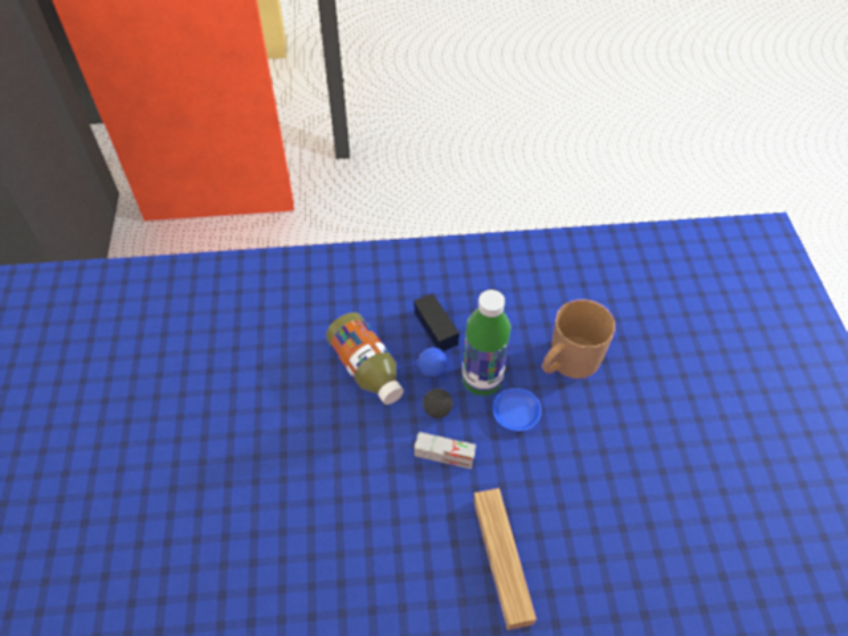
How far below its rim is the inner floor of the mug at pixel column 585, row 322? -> 0.080 m
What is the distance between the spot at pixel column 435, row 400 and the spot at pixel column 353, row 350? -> 0.129 m
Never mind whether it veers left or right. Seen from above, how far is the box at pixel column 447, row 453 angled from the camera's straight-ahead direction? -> 76 degrees
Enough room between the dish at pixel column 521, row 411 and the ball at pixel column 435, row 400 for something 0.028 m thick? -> Yes
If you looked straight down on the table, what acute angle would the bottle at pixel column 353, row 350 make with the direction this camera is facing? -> 33 degrees
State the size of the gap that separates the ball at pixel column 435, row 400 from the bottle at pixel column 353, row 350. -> 0.028 m
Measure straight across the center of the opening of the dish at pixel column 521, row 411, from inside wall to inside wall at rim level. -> 0.061 m
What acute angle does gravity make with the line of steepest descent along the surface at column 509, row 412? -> 90 degrees
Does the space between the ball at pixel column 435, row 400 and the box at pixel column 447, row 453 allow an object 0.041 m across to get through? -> No
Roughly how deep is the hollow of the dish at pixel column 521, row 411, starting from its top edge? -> 0.009 m
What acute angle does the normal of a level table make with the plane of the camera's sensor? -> 54 degrees
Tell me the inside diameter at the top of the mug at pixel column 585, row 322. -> 0.075 m
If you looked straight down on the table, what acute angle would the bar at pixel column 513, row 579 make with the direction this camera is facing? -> 12 degrees
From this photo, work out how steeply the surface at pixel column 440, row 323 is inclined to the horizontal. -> 1 degree
